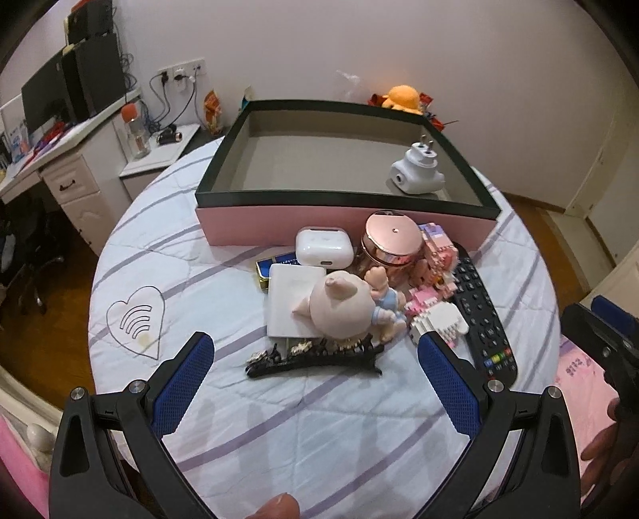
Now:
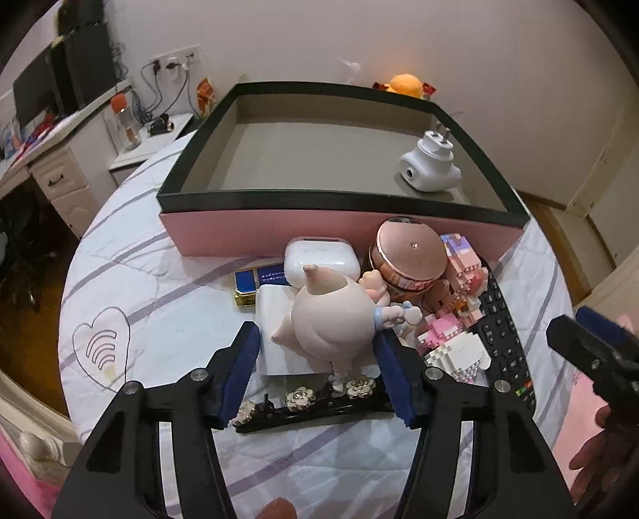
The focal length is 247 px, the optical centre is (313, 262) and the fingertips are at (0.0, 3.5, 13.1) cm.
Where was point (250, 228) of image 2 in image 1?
[267, 221]
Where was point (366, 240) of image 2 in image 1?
[359, 229]
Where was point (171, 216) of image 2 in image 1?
[204, 211]
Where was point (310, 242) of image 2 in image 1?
[316, 232]
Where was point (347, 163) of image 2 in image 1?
[346, 171]
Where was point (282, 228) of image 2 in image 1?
[293, 220]
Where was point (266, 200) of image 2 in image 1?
[280, 198]
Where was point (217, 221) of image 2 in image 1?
[243, 214]
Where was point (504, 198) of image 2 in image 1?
[480, 196]
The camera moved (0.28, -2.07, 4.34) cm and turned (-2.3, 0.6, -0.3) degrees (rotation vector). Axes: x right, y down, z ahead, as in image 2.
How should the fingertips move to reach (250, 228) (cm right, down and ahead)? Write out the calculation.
Same point in image 1: (267, 221)
Lens distortion: small
With the camera's turn undone = (267, 221) rotated by (2.3, -0.6, 0.3) degrees = (264, 210)
Shift in y = 210 - 228 = -18 px
Pixels from centre = 210 - 262 = -52 px
Depth = (focal length × move down - pixels from centre × move ahead) / shift = (247 × (-2.07) - (-52) × 4.34) / (-18) = (-511.29 - (-225.68)) / (-18) = -285.61 / (-18) = 15.9 cm
Right of the camera ≈ -4.2 cm
Down from the camera ≈ -2.3 cm
Offset = (right, down, depth) - fingertips = (-4.2, -2.3, 15.9) - (0.0, 3.5, 13.1) = (-4.2, -5.8, 2.8) cm
Between the fingers? no
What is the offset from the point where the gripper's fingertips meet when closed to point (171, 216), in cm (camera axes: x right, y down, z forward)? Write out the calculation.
Same point in image 1: (204, 211)
Lens distortion: too large to triangulate
Depth by eye ≈ 14.0 cm
Right of the camera ≈ -9.3 cm
Down from the camera ≈ -3.0 cm
Offset = (right, down, depth) - fingertips = (-9.3, -3.0, 14.0) - (0.0, 3.5, 13.1) = (-9.3, -6.5, 0.9) cm
Between the fingers? no
